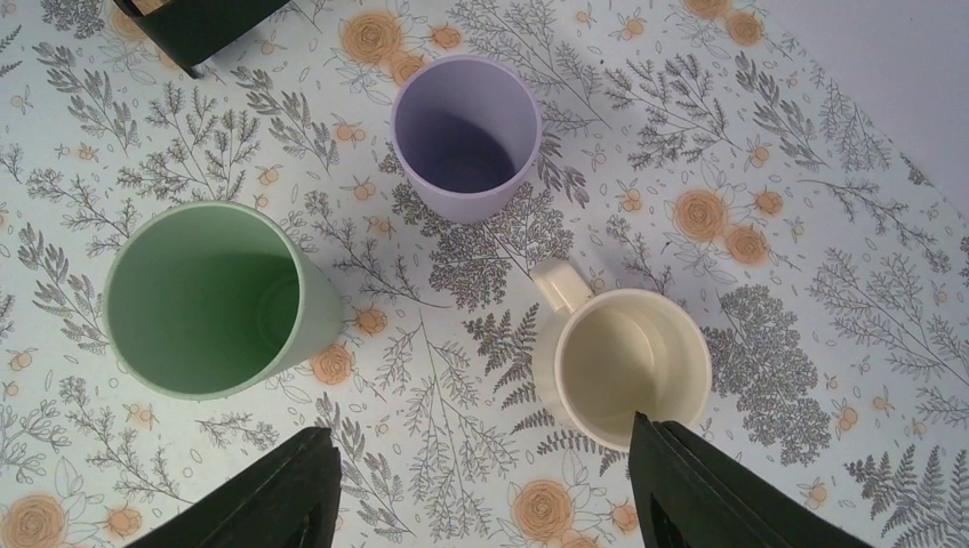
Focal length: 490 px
The Euclidean distance from the gripper fingertips to the beige mug at column 623, row 365 is 26.6cm.
